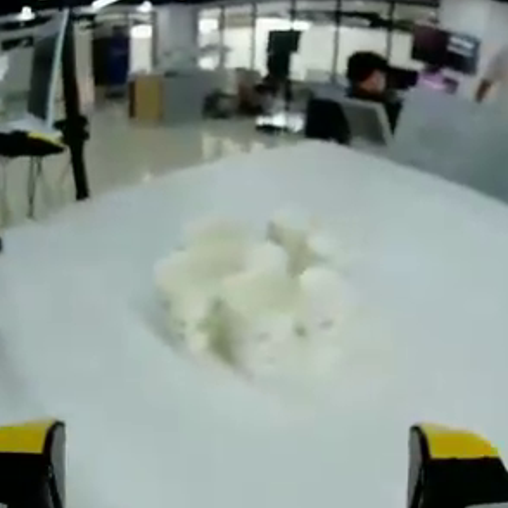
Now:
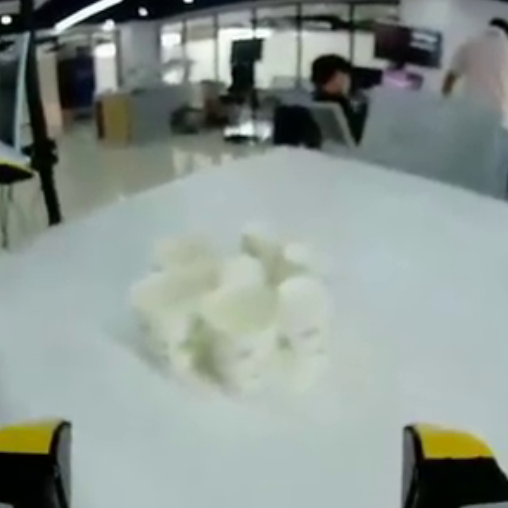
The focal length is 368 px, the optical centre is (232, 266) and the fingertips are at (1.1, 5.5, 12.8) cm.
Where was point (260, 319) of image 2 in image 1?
[279, 305]
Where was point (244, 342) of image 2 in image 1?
[262, 326]
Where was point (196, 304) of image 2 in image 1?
[216, 286]
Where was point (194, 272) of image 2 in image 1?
[217, 254]
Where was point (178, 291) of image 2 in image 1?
[200, 271]
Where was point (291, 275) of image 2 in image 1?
[312, 265]
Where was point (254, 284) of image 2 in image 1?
[276, 271]
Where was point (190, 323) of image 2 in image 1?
[210, 304]
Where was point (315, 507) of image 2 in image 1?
[317, 495]
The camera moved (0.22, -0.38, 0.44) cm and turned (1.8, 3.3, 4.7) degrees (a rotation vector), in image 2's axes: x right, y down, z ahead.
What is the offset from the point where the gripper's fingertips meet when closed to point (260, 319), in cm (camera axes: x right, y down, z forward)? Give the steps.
Same point in image 1: (279, 305)
Lens distortion: small
With the camera's turn undone = (279, 305) rotated by (-1.8, -3.3, -4.7) degrees = (261, 313)
Parallax in y = 313 - 319 = -6 px, too small to triangulate
Estimated depth: about 31.3 cm
Right of the camera = (x - centre x) * depth / focal length = (260 - 232) * 31.3 / 368 = 2.4 cm
Down from the camera = (y - centre y) * depth / focal length = (319 - 266) * 31.3 / 368 = 4.5 cm
From the fingertips = (right, down, depth) - fingertips = (2.4, 4.5, 31.3) - (1.1, 5.5, 12.8) = (1.3, -1.0, 18.5) cm
If I closed now, would that point be between the fingertips? no
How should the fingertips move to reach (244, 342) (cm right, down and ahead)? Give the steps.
Same point in image 1: (262, 326)
Lens distortion: small
With the camera's turn undone = (262, 326) rotated by (-1.8, -3.3, -4.7) degrees = (246, 336)
Parallax in y = 336 - 342 = -6 px, too small to triangulate
Estimated depth: about 29.8 cm
Right of the camera = (x - centre x) * depth / focal length = (244 - 232) * 29.8 / 368 = 1.0 cm
Down from the camera = (y - centre y) * depth / focal length = (342 - 266) * 29.8 / 368 = 6.2 cm
From the fingertips = (right, down, depth) - fingertips = (1.0, 6.2, 29.8) - (1.1, 5.5, 12.8) = (-0.1, 0.7, 17.0) cm
If I closed now, would that point be between the fingertips? no
